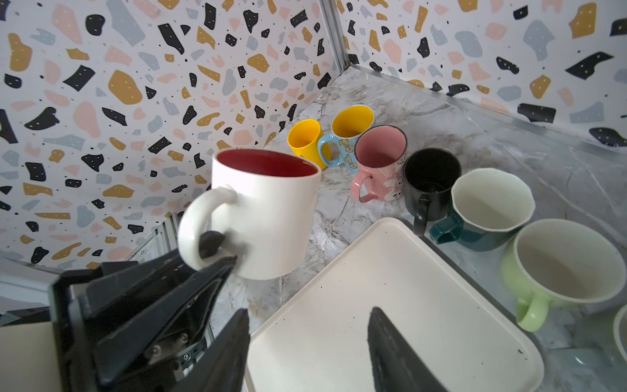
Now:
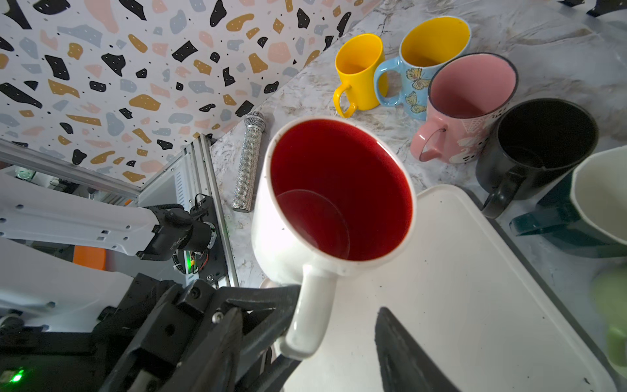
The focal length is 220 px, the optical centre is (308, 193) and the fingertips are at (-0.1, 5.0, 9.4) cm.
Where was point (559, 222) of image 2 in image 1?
[455, 226]
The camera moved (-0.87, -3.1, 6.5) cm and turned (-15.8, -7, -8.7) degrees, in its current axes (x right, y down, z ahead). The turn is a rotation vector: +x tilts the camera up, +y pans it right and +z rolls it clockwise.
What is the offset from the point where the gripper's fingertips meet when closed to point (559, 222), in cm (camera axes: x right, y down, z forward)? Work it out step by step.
Match in image 1: (455, 226)
Lens distortion: small
Corrected for the turn = (455, 226) rotated by (15.8, 7, 8.7) degrees = (492, 191)
Disparity in x = 492 - 559 = -67 px
Pixels from centre = 492 - 308 = 184 px
Depth = (focal length · move right - pixels from centre · move ahead) / disparity = (220 · (-0.87) - 184 · 6.5) / (-67) = (-191.4 - 1196) / (-67) = -1387.4 / (-67) = 20.7 cm
Right of the camera ≈ 23.7 cm
Down from the camera ≈ 2.5 cm
Offset = (right, down, depth) - fingertips = (23.7, 2.5, 20.7) - (-0.1, 5.0, 9.4) = (23.8, -2.5, 11.3) cm
Between the fingers? no
